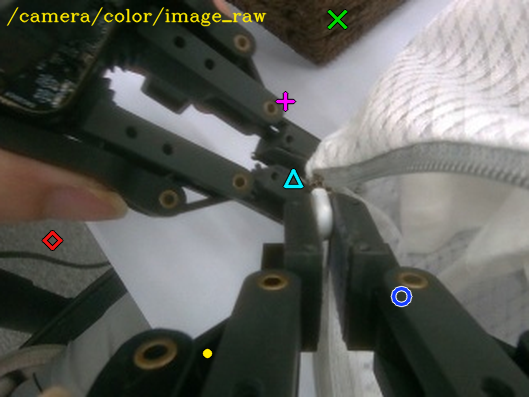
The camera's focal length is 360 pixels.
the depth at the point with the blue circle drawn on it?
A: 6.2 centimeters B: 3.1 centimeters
A
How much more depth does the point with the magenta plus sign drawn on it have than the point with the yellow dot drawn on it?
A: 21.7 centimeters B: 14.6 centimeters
B
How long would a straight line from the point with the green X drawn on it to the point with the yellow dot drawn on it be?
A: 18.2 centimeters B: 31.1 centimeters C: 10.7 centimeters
A
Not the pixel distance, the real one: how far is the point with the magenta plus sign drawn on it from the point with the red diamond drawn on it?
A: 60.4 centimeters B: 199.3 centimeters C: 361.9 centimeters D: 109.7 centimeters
D
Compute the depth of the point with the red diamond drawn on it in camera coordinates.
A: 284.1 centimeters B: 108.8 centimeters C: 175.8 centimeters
B
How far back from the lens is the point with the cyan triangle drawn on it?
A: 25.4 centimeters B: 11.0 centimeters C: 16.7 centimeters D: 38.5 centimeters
B
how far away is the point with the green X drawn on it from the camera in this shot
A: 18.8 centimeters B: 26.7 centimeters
A
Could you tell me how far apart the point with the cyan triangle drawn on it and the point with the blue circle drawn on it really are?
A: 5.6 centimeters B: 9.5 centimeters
A
